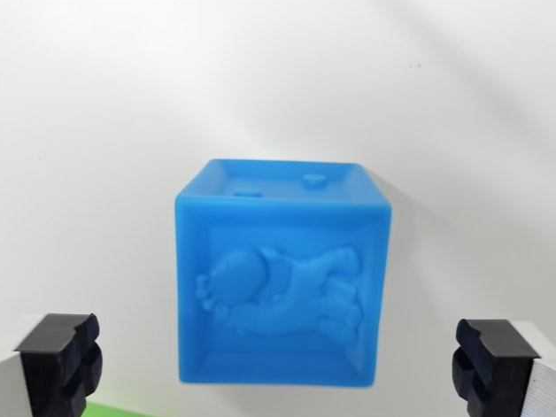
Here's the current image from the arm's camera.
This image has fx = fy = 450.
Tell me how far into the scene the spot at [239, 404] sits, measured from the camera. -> 18.6 cm
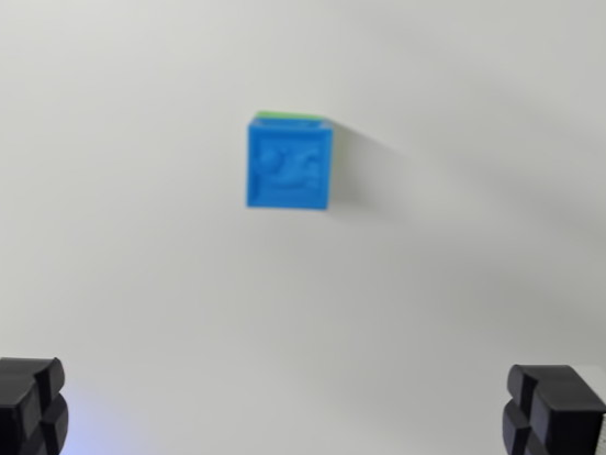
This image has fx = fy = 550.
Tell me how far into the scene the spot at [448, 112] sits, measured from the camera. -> 44.9 cm
